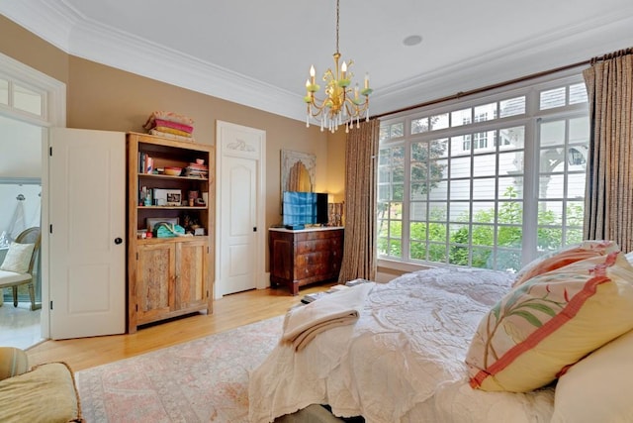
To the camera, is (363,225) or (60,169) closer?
(60,169)

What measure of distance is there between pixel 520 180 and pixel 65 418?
4379 millimetres

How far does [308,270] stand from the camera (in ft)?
15.0

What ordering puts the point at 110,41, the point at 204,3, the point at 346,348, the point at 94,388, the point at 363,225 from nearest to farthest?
the point at 346,348 → the point at 94,388 → the point at 204,3 → the point at 110,41 → the point at 363,225

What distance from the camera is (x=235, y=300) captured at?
13.3 feet

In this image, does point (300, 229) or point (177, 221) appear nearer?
point (177, 221)

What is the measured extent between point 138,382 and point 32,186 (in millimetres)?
4039

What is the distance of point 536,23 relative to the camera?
2.85m

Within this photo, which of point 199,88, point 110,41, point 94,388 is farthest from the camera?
point 199,88

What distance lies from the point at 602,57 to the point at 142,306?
17.2ft

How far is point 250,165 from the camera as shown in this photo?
4539mm

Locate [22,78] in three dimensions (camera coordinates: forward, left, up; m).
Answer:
(2.53, 2.54, 1.15)

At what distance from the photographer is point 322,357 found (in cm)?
137

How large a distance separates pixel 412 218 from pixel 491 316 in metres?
3.60

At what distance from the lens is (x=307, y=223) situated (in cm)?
497

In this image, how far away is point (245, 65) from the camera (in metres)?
3.81

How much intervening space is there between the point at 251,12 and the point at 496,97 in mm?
3043

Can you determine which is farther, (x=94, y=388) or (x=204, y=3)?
(x=204, y=3)

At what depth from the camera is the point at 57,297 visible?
109 inches

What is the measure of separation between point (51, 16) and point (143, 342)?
3127 millimetres

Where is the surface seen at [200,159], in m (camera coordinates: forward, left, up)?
(3.60, 1.43, 0.63)

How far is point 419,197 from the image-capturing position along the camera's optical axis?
14.5ft

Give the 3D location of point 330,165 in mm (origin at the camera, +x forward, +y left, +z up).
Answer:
(5508, -270, 857)
